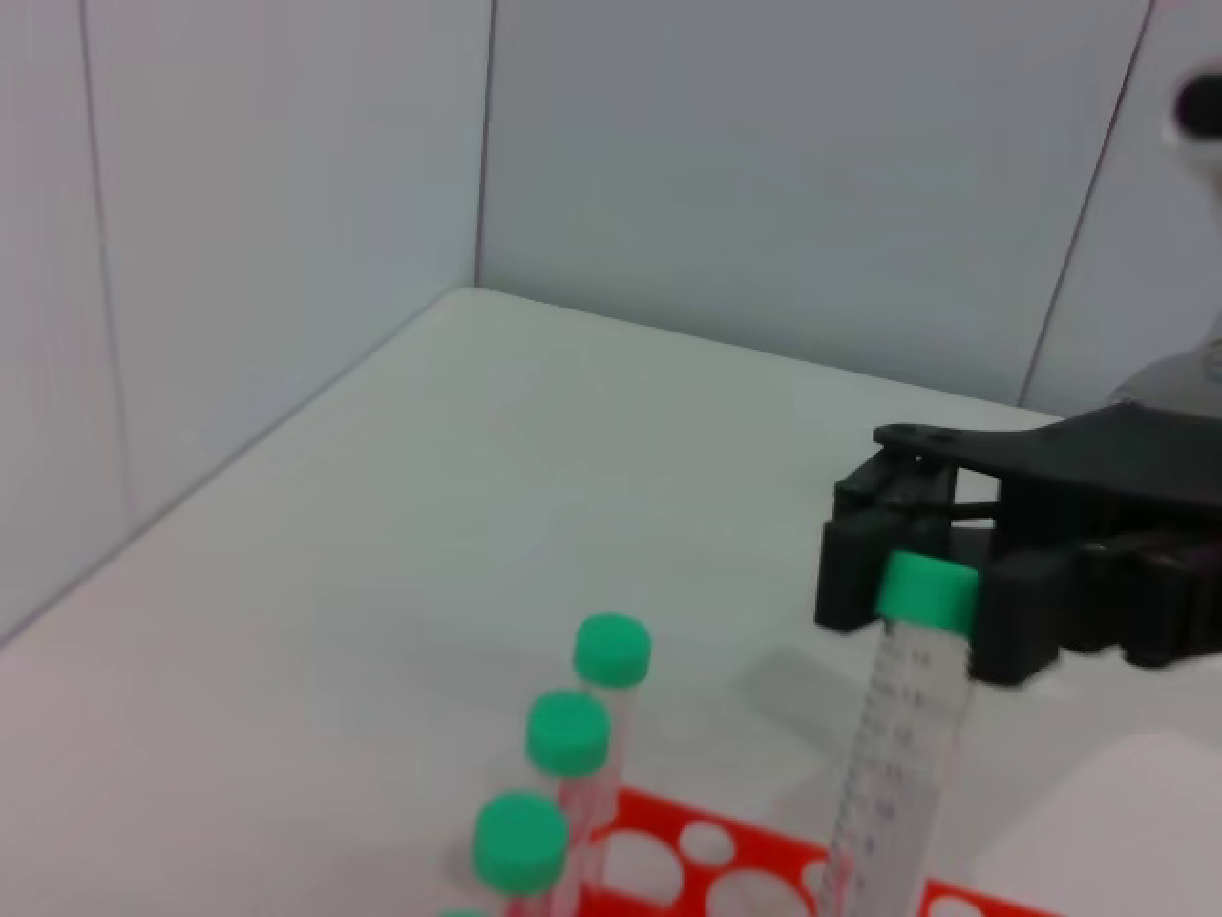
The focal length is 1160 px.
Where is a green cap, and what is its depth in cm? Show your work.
Pixel: (613, 648)
Edges: (575, 650), (650, 650)
Size in pixels = 650 - 575 = 75 px
Actual size ~ 2.0 cm
Distance = focal length * actual size / size in pixels = 1160 * 2.0 / 75 = 30.9 cm
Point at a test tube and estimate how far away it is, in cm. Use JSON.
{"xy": [566, 725], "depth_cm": 27.7}
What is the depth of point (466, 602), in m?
0.502
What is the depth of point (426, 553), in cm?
53.0
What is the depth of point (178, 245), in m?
0.477
